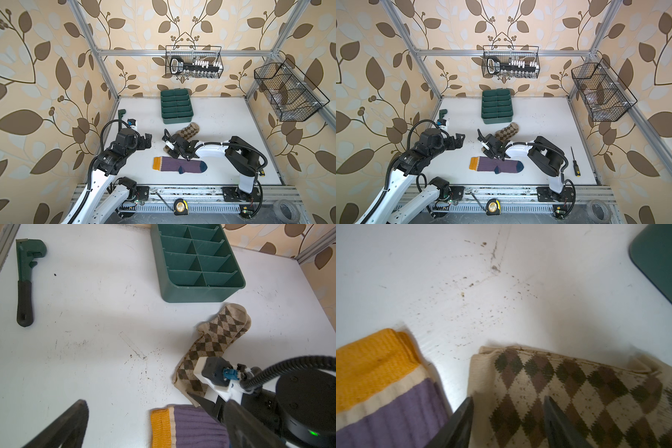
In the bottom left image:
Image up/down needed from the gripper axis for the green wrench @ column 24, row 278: Up
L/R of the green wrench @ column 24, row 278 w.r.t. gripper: Left
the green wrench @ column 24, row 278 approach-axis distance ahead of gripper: 28 centimetres
